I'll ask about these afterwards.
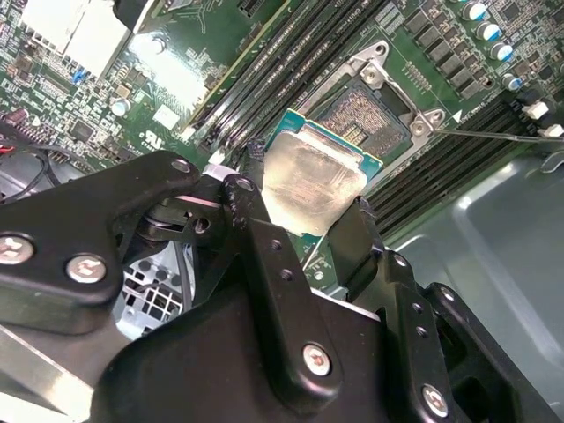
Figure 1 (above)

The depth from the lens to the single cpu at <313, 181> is 14.3 cm.
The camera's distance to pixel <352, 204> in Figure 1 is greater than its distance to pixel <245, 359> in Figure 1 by 8.7 cm.
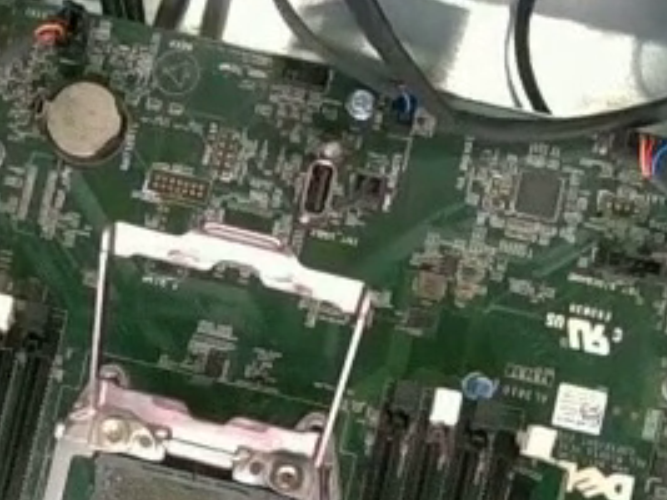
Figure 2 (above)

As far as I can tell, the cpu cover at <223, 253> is 26.3 cm from the camera.
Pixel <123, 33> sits 26.8 cm from the camera.
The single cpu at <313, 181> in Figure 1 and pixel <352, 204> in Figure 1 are 2.1 cm apart.
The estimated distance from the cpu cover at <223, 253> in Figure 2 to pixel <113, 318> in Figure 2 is 3.4 cm.
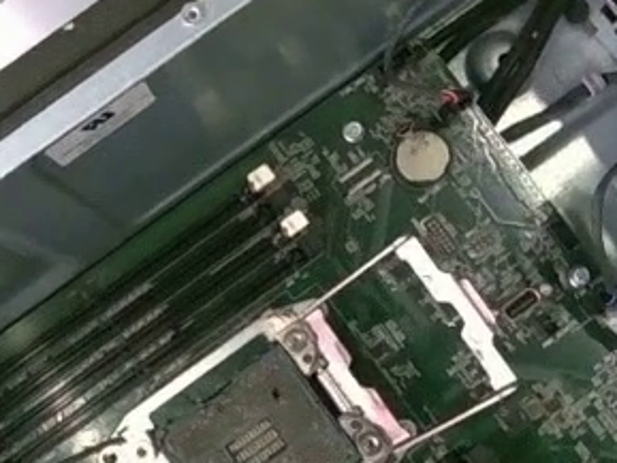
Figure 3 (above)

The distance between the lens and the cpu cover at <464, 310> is 31.6 cm.
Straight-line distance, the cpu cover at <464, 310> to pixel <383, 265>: 3.4 cm.
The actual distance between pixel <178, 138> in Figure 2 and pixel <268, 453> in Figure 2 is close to 8.7 cm.
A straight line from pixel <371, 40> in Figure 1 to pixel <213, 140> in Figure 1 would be 10.8 cm long.
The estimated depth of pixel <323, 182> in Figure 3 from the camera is 32.4 cm.
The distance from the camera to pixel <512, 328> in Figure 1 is 17.5 cm.
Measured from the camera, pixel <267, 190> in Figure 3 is 31.6 cm away.
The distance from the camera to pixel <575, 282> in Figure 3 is 31.9 cm.
